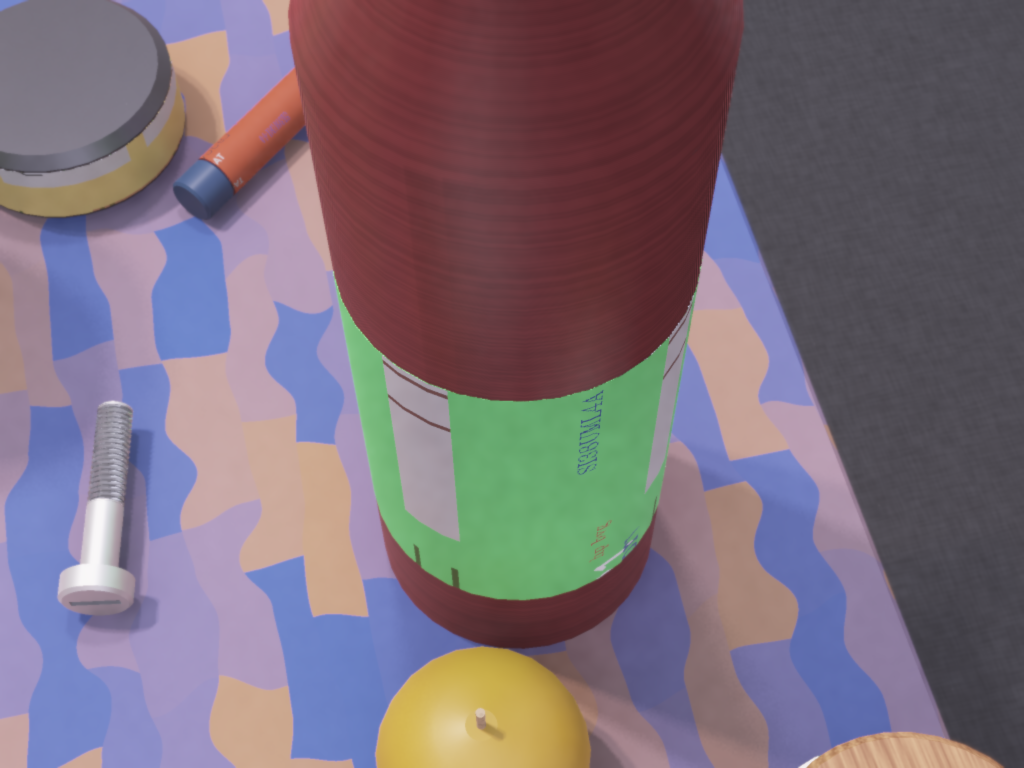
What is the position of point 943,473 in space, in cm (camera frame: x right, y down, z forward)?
(40.4, 8.4, 140.5)

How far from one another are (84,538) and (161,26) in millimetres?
232

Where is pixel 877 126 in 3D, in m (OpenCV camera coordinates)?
(0.394, -0.278, 1.617)

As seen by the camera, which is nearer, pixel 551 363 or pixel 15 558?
pixel 551 363

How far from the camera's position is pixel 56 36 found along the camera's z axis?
55.2 centimetres

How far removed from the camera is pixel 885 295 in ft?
4.942

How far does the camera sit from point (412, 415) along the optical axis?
1.167ft

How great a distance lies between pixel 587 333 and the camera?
31.5 centimetres

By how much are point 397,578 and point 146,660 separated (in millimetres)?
82

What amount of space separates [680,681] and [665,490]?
0.066 metres

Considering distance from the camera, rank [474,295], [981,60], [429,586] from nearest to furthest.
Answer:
[474,295] < [429,586] < [981,60]

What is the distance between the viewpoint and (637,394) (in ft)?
1.155

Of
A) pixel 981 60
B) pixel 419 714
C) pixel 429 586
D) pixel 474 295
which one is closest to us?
pixel 474 295

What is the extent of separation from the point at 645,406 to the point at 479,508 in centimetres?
5.3

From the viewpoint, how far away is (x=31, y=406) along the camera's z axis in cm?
51.3

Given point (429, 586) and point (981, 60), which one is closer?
point (429, 586)

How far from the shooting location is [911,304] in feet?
4.924

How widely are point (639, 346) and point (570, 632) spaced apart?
0.517 ft

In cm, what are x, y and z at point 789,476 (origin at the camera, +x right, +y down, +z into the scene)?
(9.2, 3.1, 49.8)

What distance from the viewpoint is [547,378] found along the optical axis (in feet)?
1.073

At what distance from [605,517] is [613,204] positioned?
5.55 inches

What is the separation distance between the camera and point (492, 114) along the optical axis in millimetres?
261
